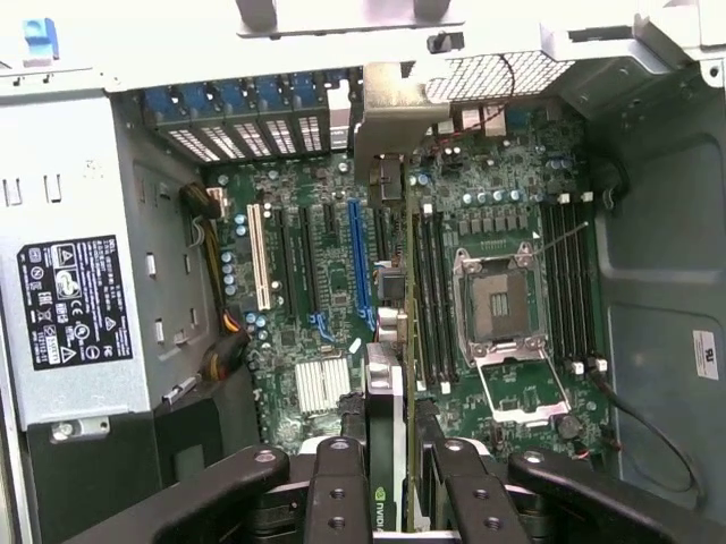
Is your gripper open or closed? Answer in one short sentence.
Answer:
It is closed around a graphics card.
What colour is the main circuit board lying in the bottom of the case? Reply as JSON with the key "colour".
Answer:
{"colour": "green"}
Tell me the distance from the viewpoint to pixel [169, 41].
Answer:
15.0 inches.
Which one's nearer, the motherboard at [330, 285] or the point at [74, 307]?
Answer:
The point at [74, 307].
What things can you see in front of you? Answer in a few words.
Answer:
Open computer case, motherboard, graphics card, memory slots, processor socket, heatsink, cables
